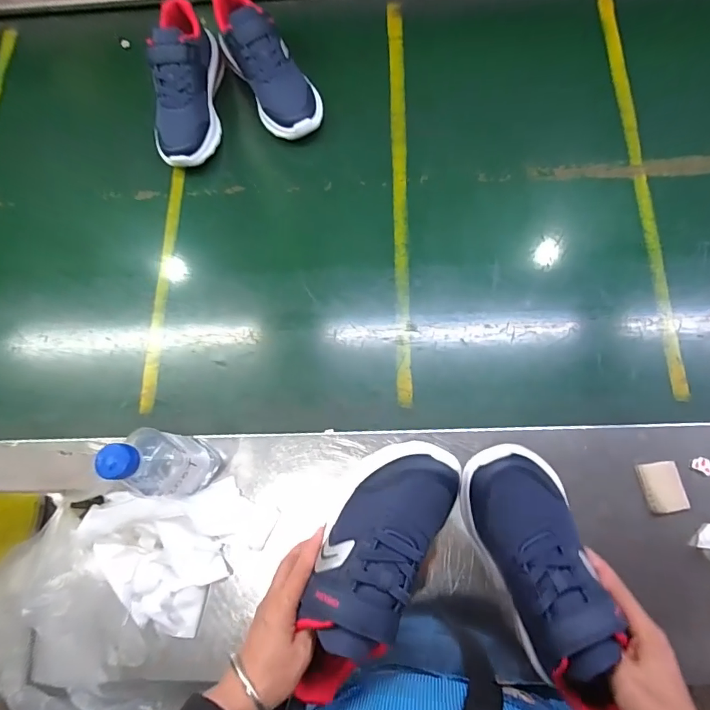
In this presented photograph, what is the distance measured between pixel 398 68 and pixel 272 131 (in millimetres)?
235

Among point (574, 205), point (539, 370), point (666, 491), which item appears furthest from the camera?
point (574, 205)

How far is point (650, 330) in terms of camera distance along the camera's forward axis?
22.14 inches

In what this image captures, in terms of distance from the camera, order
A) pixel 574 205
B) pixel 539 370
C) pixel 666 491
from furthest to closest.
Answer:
pixel 574 205 > pixel 539 370 > pixel 666 491

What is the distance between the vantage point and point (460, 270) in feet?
2.010

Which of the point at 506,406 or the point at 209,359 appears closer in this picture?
the point at 506,406

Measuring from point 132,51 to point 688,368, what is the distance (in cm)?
101.4

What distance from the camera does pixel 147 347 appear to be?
63.3 cm

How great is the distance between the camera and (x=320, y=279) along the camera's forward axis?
0.635 meters

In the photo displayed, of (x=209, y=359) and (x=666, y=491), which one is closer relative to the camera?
(x=666, y=491)

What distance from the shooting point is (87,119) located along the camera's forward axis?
2.493ft

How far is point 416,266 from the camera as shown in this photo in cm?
62.2

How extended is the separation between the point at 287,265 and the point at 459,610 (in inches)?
21.50

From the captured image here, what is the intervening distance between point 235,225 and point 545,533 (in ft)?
1.865

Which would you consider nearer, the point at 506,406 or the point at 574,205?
the point at 506,406

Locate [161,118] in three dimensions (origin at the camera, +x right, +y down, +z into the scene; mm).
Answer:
(-284, -350, 673)

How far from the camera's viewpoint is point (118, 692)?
0.500 meters

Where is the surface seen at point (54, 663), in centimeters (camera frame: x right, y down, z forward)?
(-32.0, 33.0, 48.3)

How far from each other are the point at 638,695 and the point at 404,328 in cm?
43.4

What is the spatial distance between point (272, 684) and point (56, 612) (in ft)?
0.917

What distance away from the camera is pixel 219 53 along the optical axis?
28.75 inches

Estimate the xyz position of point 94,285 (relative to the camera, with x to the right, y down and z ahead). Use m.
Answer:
(-0.376, -0.101, 0.663)

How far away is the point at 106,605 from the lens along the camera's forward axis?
0.484 m
